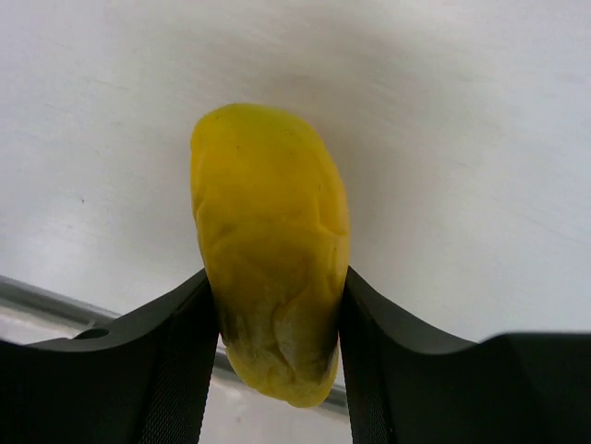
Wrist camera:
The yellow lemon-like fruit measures 4 centimeters across.
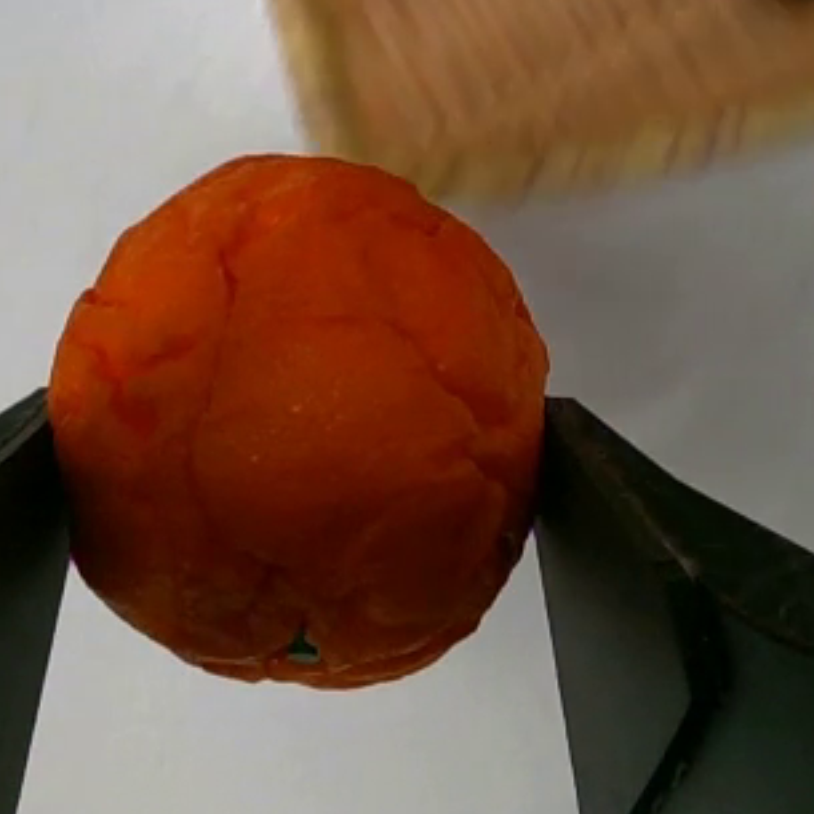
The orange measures 6 centimeters across.
